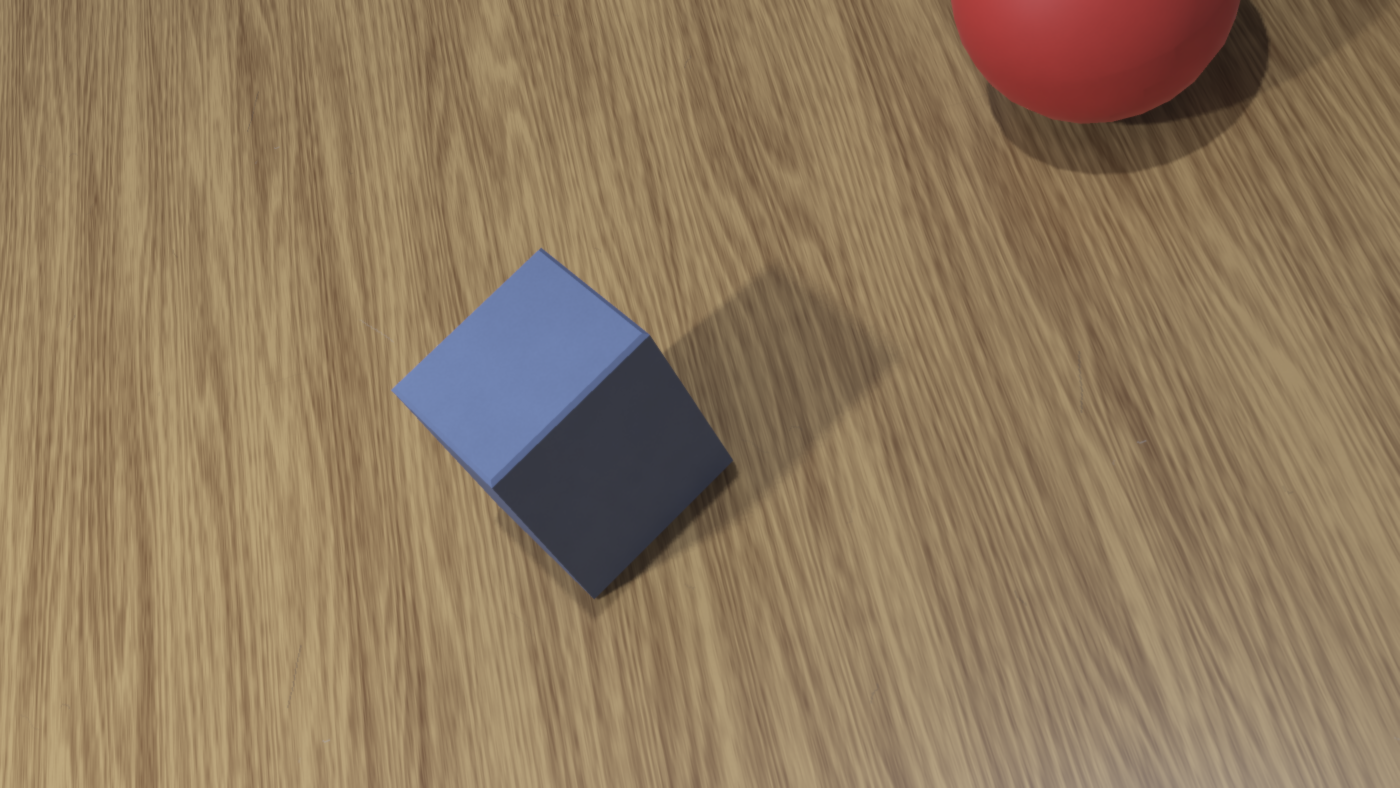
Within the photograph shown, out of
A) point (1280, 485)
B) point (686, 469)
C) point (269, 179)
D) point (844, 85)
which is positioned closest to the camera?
point (1280, 485)

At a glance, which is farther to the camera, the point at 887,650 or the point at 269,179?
the point at 269,179

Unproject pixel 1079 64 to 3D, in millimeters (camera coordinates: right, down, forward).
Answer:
(106, -92, 483)

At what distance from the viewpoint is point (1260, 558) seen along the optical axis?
44.2 cm

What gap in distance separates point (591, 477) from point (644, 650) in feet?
0.179

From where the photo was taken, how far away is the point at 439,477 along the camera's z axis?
0.547m

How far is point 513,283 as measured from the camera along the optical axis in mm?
480

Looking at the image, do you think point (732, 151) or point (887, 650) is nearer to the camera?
point (887, 650)

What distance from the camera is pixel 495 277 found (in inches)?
22.97

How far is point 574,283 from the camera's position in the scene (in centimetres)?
47.2

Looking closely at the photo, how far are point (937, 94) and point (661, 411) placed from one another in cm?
15.8

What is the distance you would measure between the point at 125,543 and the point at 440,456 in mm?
117

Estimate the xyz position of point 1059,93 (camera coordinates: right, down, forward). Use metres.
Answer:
(0.103, -0.086, 0.494)

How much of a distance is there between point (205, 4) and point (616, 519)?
35.5 cm

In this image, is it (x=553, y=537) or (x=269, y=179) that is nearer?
(x=553, y=537)

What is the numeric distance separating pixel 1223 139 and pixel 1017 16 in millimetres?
79

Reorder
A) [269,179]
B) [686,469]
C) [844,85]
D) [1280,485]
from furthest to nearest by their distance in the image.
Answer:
[269,179]
[844,85]
[686,469]
[1280,485]

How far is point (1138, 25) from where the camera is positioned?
0.474 metres

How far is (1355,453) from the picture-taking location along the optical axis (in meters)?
0.448

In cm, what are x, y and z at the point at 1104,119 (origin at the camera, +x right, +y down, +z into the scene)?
(11.9, -8.1, 50.7)

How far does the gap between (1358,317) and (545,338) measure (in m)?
0.220

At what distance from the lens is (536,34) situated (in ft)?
2.101

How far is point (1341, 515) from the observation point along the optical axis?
0.440 metres
